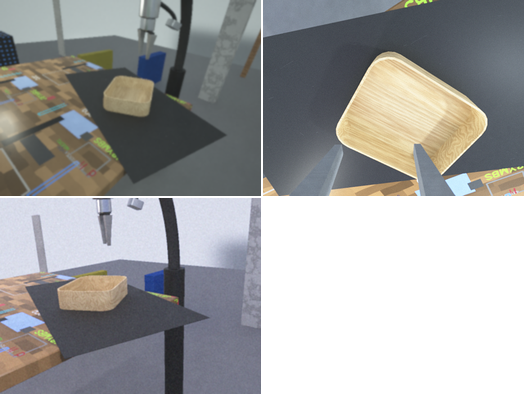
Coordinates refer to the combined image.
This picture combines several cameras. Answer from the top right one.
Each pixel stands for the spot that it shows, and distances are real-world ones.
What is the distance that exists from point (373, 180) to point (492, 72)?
0.31 meters

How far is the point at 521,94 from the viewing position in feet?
0.88

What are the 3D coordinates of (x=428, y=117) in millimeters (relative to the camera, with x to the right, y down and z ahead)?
(63, 34, 285)

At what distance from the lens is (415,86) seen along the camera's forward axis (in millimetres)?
263

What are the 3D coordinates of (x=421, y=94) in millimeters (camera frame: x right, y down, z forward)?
(46, -6, 268)

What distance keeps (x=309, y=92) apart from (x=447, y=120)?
0.24 m

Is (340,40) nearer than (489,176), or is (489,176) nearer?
(340,40)

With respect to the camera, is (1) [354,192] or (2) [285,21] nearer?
(1) [354,192]

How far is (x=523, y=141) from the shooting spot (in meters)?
0.31

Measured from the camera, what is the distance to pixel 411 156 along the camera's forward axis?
32.0cm

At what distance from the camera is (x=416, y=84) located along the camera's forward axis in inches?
10.30

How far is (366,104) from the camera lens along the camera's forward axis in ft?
0.91

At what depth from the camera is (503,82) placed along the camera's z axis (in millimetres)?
262

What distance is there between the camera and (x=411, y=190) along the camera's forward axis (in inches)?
14.40

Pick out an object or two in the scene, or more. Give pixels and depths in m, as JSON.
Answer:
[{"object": "bin", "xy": [408, 116], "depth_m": 0.285}]

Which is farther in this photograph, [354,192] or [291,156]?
[354,192]

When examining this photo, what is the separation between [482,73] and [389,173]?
10.47 inches

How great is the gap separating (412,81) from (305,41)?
6.83 inches
